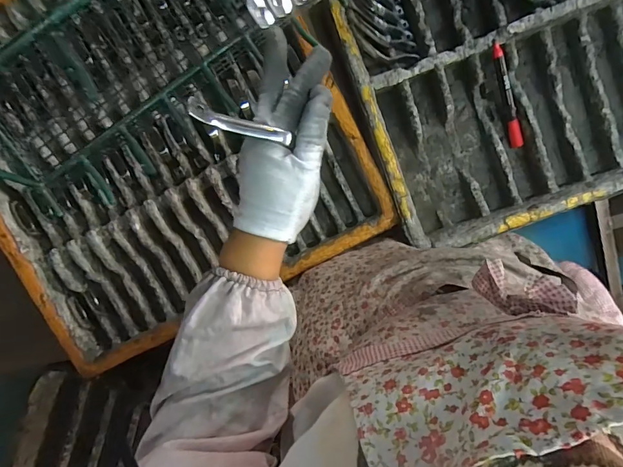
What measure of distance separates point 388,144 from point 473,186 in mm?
158

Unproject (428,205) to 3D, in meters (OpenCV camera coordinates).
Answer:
(0.187, -0.045, 0.641)

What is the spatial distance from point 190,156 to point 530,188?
531 millimetres

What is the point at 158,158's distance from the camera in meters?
0.603

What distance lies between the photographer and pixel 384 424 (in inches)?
7.86

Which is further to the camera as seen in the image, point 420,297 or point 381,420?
point 420,297

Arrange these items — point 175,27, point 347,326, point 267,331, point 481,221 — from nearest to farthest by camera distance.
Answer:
1. point 267,331
2. point 175,27
3. point 347,326
4. point 481,221

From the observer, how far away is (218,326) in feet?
0.998

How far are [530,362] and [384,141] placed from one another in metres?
0.418

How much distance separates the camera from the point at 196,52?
0.383 meters

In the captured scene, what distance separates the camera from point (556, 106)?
1.980ft

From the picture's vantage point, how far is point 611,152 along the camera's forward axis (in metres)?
0.603

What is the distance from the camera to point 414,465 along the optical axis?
179 mm

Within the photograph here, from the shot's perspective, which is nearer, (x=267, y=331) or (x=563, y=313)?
(x=563, y=313)

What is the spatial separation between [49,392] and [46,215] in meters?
0.337

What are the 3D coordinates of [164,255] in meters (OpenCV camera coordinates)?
(-0.227, 0.034, 0.617)

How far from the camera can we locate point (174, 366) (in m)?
0.303

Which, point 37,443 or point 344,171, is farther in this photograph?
point 37,443

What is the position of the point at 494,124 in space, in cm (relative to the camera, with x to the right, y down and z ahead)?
(28.7, -17.1, 62.8)

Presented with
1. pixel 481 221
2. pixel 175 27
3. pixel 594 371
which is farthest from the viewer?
pixel 481 221

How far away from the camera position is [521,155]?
24.58 inches

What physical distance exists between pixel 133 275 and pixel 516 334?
0.569m

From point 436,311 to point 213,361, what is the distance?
0.187 m
